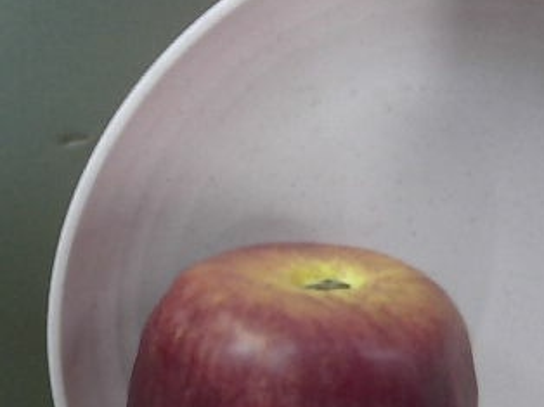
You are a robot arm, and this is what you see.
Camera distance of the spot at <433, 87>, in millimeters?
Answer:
199 mm.
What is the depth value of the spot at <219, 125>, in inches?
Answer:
7.4 in.
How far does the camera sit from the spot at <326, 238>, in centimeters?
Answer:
20.5 cm.
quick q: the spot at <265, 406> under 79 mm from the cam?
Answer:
No.
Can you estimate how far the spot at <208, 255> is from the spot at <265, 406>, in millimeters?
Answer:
65 mm.
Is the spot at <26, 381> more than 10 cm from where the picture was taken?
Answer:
Yes.
